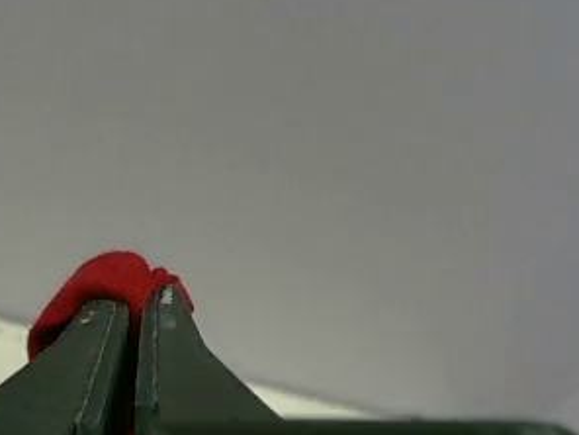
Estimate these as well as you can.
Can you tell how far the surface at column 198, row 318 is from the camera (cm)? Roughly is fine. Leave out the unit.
81

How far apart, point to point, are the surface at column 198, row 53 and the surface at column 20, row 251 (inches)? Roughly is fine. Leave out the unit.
11

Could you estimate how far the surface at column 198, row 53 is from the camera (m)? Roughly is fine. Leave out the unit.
0.59

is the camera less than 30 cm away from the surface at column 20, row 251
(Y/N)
N.

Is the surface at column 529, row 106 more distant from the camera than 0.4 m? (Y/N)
Y.

